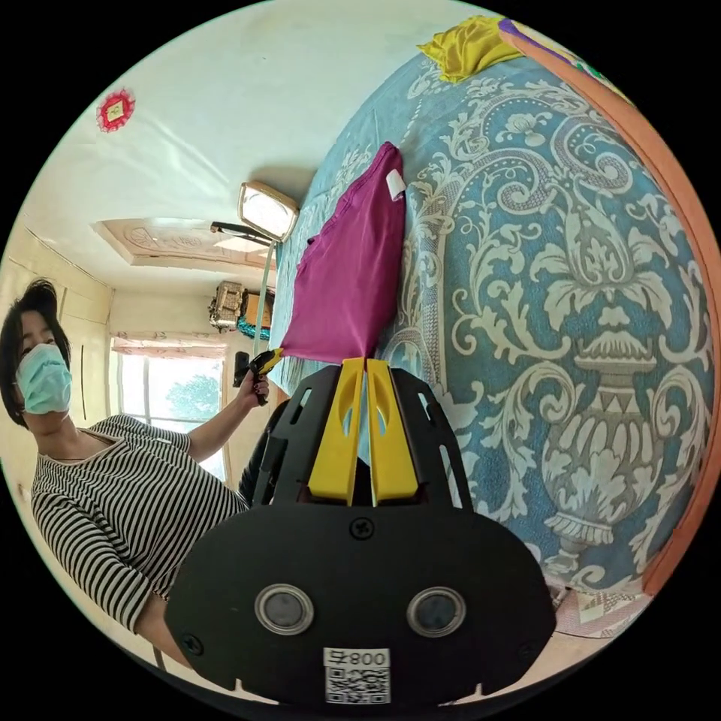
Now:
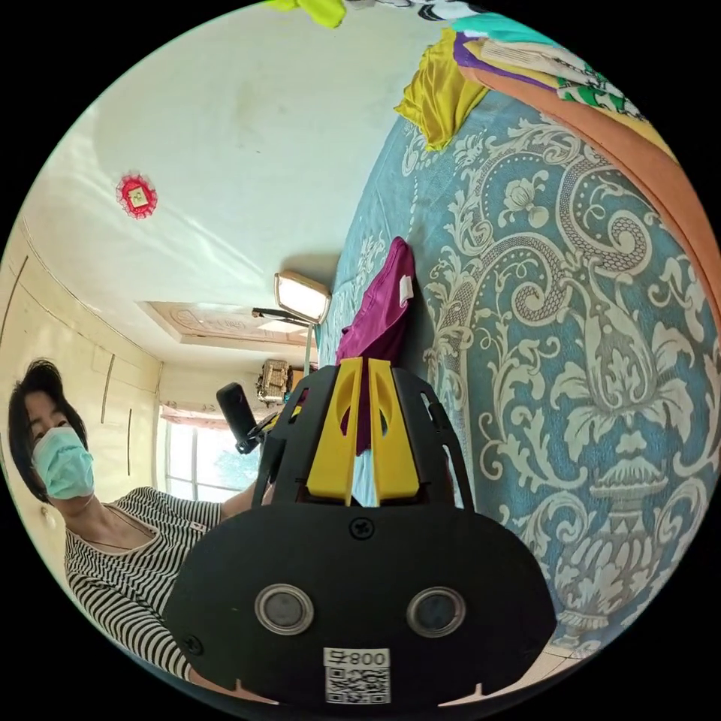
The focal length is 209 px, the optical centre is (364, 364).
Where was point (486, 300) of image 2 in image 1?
[472, 194]
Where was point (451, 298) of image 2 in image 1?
[436, 193]
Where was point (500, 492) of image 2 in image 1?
[473, 367]
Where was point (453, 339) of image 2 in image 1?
[433, 225]
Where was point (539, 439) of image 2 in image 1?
[517, 310]
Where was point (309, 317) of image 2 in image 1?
[272, 234]
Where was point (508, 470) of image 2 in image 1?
[482, 343]
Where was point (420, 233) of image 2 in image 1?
[414, 144]
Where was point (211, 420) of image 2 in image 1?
[162, 349]
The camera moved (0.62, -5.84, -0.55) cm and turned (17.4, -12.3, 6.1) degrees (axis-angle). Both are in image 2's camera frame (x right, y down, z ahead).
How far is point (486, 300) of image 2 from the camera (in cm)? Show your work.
In image 1: (472, 194)
Lens distortion: too large to triangulate
Depth by eye ≈ 14.9 cm
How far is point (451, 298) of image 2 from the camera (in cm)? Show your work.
In image 1: (436, 193)
Lens distortion: too large to triangulate
Depth by eye ≈ 19.3 cm
